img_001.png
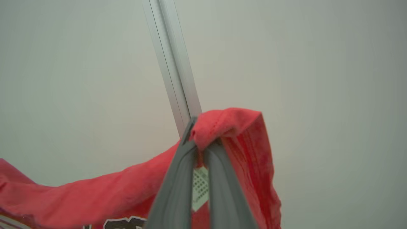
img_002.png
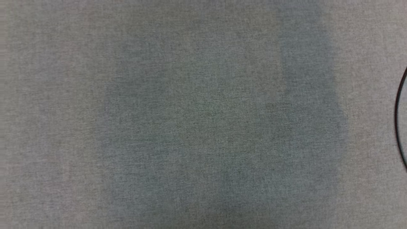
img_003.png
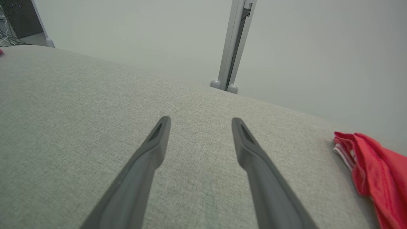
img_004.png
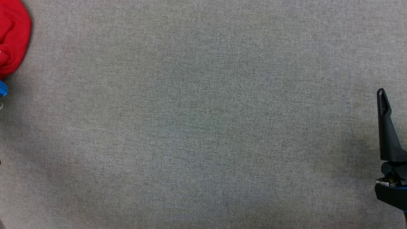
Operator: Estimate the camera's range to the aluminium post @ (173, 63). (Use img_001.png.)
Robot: 0.355 metres
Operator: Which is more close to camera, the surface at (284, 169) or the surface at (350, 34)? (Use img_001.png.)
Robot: the surface at (350, 34)
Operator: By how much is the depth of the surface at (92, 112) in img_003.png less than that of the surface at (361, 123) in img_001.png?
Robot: 0.078 metres
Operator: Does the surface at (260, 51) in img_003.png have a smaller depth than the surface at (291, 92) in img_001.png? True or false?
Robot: false
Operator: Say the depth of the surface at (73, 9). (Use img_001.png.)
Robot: 0.368 metres
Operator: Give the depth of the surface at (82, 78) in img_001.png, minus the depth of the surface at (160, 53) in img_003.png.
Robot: -0.210 metres
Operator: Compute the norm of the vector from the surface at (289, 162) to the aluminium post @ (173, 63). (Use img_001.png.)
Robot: 0.336 metres
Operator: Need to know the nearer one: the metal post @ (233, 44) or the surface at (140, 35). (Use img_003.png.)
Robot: the metal post @ (233, 44)
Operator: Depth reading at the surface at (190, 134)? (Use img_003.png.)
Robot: 0.195 metres
